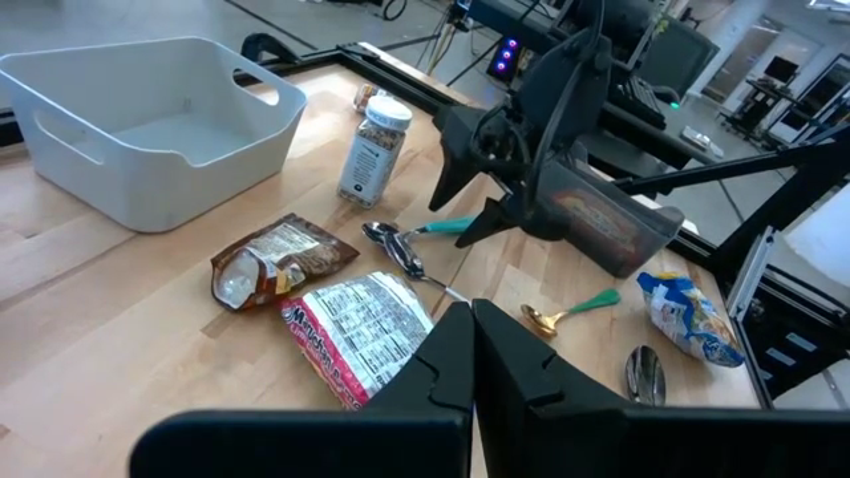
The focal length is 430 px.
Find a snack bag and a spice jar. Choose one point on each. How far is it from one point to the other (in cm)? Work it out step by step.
Snack bag: pixel (683, 314), depth ≈ 44.1 cm
Spice jar: pixel (379, 134), depth ≈ 41.0 cm
Difference across the image ≈ 35.7 cm
Depth difference = 44.1 - 41.0 = 3.1 cm
Total distance = sqrt(difference across the image^2 + depth difference^2) = sqrt(35.7^2 + 3.1^2) = 35.8 cm
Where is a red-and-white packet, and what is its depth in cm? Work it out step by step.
Position in the image: (359, 323)
Edge pixels: (310, 362), (409, 288)
Size in pixels = sqrt((409 - 310)^2 + (362 - 288)^2) = 124 px
True size ≈ 8.2 cm
Distance = focal length * true size / size in pixels = 430 * 8.2 / 124 = 28.4 cm
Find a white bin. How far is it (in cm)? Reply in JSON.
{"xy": [152, 137], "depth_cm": 41.0}
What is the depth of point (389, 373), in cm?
25.5
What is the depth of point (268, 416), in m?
0.036
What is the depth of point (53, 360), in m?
0.240
